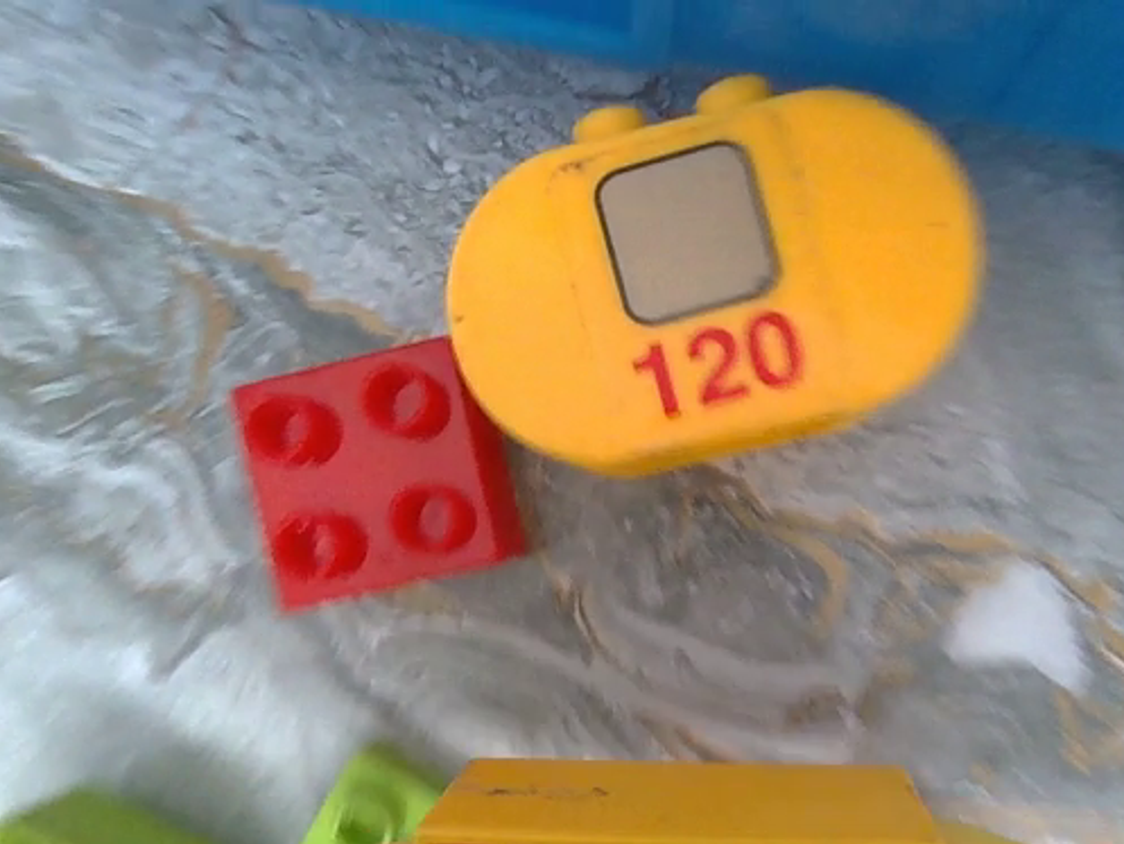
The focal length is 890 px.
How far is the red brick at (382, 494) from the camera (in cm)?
11.9
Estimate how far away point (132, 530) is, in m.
0.139
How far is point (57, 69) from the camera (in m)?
0.137
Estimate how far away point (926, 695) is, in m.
0.135
